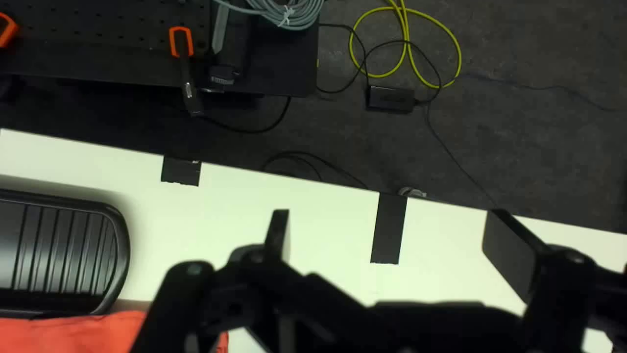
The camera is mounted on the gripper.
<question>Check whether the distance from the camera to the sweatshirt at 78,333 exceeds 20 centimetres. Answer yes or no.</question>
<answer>yes</answer>
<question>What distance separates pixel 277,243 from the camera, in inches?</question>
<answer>5.0 inches.</answer>
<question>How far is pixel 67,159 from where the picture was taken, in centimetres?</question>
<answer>Around 46.1 centimetres.</answer>
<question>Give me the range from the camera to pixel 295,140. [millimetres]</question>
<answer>Somewhere near 1335 millimetres.</answer>
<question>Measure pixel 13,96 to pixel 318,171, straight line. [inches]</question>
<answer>I'd say 39.5 inches.</answer>
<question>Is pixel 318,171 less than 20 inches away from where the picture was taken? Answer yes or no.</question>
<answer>no</answer>
